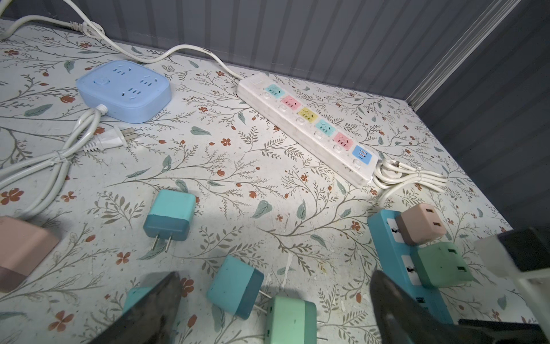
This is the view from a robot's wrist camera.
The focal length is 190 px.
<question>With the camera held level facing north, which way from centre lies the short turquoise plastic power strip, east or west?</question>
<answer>east</answer>
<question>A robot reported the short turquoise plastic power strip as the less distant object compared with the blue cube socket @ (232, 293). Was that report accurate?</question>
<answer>no</answer>
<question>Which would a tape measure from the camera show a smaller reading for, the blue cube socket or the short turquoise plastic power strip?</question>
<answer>the blue cube socket</answer>
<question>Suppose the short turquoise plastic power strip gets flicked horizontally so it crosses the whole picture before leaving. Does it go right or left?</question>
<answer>left</answer>
